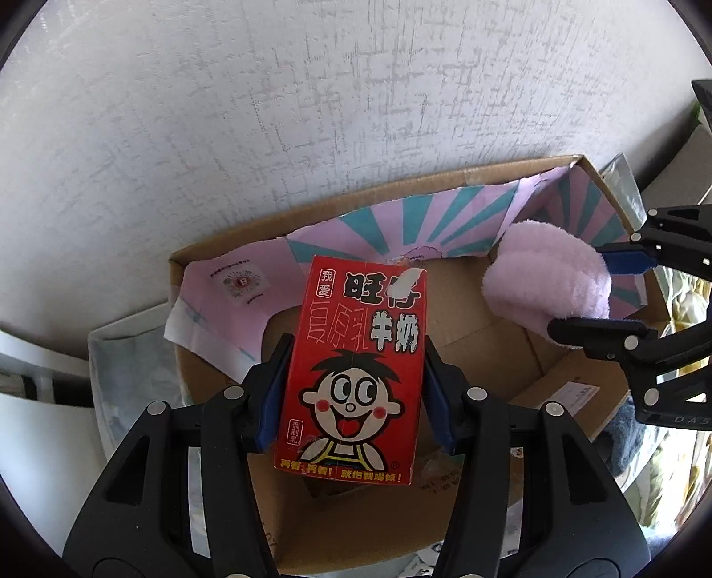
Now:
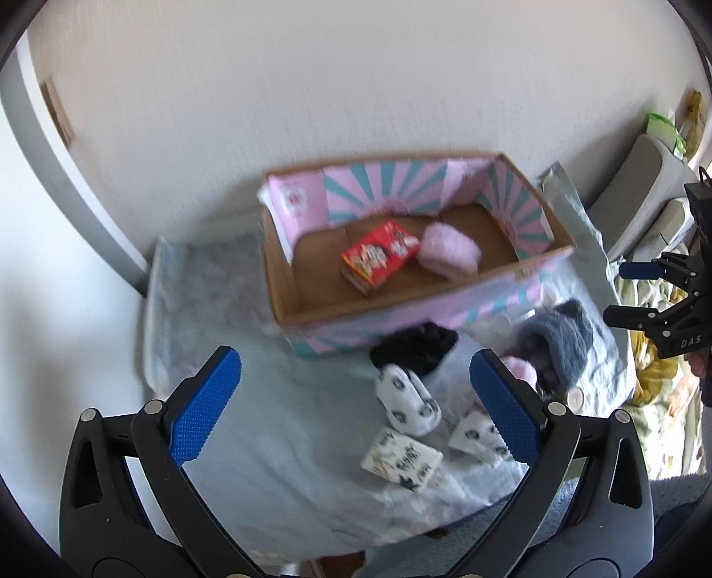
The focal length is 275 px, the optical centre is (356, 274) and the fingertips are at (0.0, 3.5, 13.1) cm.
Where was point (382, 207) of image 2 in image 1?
[401, 258]
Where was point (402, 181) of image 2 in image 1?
[440, 219]
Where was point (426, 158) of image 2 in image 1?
[486, 178]
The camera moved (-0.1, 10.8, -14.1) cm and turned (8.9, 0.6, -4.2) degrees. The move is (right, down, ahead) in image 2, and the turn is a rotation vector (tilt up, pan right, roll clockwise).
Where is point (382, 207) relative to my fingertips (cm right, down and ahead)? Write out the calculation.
In image 1: (401, 258)
Lens distortion: small
Without the rotation = (401, 258) rotated by (-8.9, -0.6, 4.2) degrees = (398, 304)
Shift in y = 304 - 207 = 97 px
Pixels from centre = 304 - 274 = 30 px
Depth = (focal length * move down - pixels from centre * move ahead) / shift = (275 * 10.8 - 30 * (-14.1)) / 97 = (2970 - (-423)) / 97 = 3393 / 97 = 35.0 cm
Right of the camera ≈ 3.3 cm
Down from the camera ≈ -8.7 cm
From the fingertips = (right, down, depth) - fingertips = (3.3, -8.7, 35.0) - (0.0, 3.5, 13.1) = (3.3, -12.2, 21.9) cm
If I closed now, would that point be between the fingertips? no
